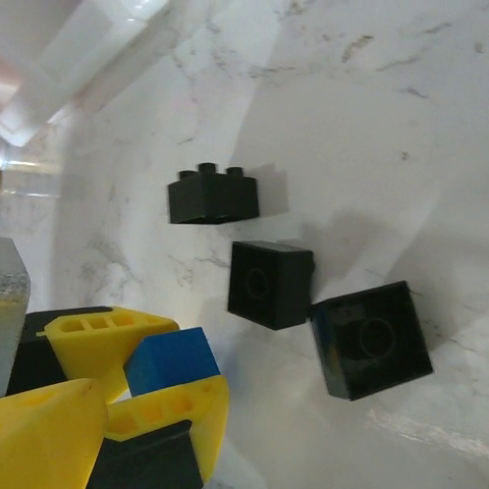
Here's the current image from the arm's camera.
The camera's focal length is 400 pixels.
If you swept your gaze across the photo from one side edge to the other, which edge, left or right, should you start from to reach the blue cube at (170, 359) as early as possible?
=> Left.
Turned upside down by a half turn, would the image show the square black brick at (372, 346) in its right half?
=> No.
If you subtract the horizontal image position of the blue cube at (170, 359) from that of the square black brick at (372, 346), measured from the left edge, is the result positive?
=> Yes.
